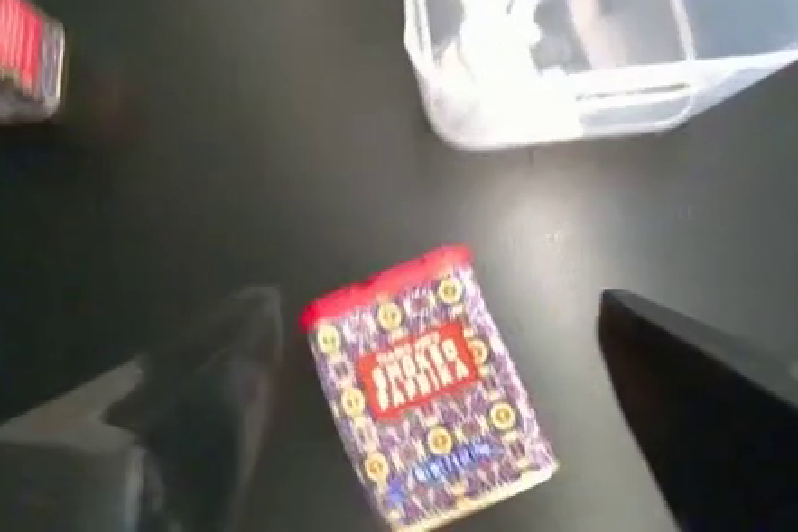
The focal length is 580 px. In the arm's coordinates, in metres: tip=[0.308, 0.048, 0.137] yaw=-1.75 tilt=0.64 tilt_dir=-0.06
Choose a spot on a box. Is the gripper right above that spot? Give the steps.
Box: pixel (426, 388)
Spot straight below the gripper: (438, 338)
Gap right in the image ≈ -0.003 m
Gap up in the image ≈ -0.015 m
Image right, in the arm's axes = (cos(yaw), sin(yaw)) = (cos(-1.75), sin(-1.75)) = (-0.178, -0.984)
Image up, in the arm's axes = (-sin(yaw), cos(yaw)) = (0.984, -0.178)
Move = gap right × image right + gap up × image up = -0.003 × (-0.178, -0.984) + (-0.015) × (0.984, -0.178) = (-0.014, 0.006) m
New position = tip + move = (0.308, 0.048) + (-0.014, 0.006) = (0.294, 0.054) m
Length of the move = √((-0.014)² + 0.006²) = 0.015 m
Lined up (within 0.02 m)? 0.015 < 0.02, so yes
